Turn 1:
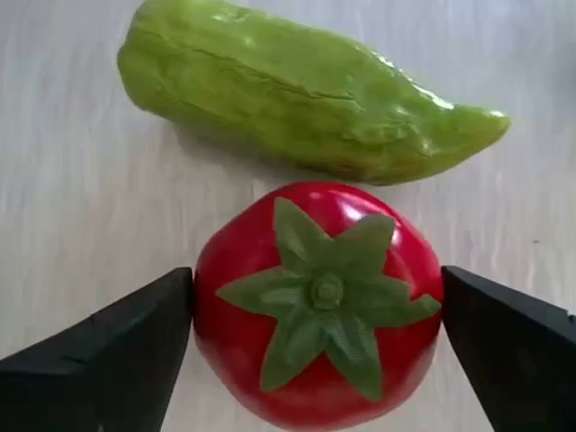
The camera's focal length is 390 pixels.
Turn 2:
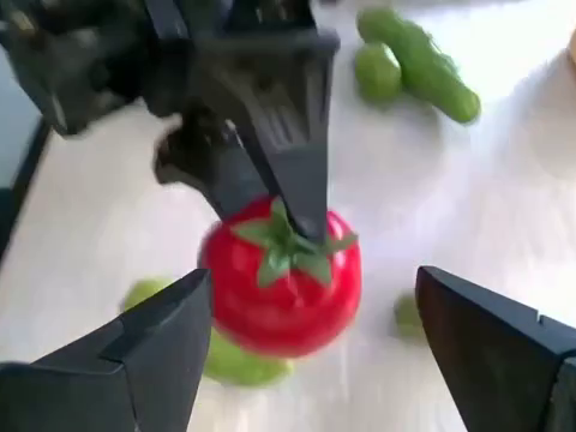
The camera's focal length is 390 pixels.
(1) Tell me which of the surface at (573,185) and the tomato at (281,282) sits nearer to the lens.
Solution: the tomato at (281,282)
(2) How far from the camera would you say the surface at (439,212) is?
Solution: 0.328 metres
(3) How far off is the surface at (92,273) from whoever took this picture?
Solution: 0.332 metres
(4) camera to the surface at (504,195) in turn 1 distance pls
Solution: 0.153 metres
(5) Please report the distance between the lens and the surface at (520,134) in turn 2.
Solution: 0.356 metres
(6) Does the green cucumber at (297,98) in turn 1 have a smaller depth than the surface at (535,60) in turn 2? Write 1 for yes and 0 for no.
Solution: 1
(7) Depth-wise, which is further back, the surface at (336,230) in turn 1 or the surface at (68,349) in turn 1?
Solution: the surface at (336,230) in turn 1
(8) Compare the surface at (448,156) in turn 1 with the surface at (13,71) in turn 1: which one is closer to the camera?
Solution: the surface at (448,156) in turn 1
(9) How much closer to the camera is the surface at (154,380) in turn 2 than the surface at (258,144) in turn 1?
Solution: 0.062 metres
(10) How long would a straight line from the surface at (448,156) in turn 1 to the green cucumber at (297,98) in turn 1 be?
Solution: 0.051 metres
